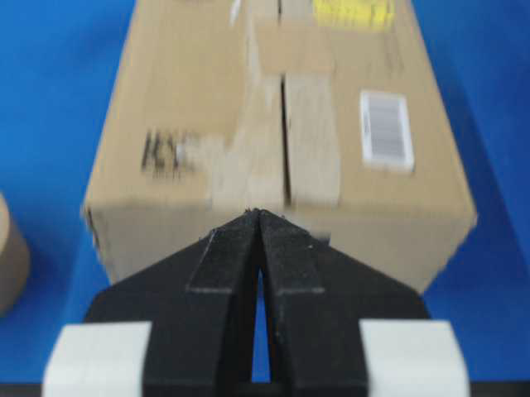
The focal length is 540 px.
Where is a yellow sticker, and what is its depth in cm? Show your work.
Pixel: (346, 14)
Endpoints: (315, 15), (394, 15)
Apparent size = 394 - 315 = 79 px
Physical size ~ 6.0 cm
Depth = focal length * physical size / apparent size = 540 * 6.0 / 79 = 41.0 cm
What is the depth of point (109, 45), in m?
0.52
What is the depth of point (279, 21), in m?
0.38
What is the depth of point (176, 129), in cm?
30.5
